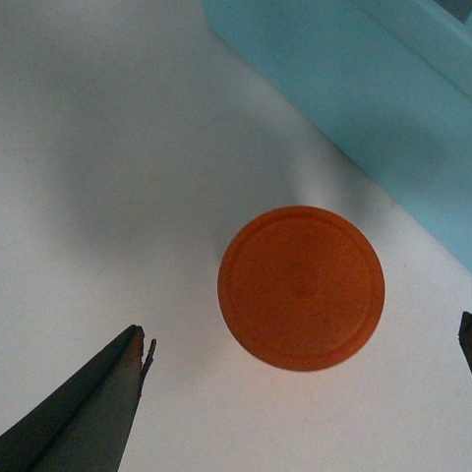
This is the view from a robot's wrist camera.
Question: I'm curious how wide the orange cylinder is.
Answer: 46 millimetres.

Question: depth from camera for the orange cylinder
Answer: 107 millimetres.

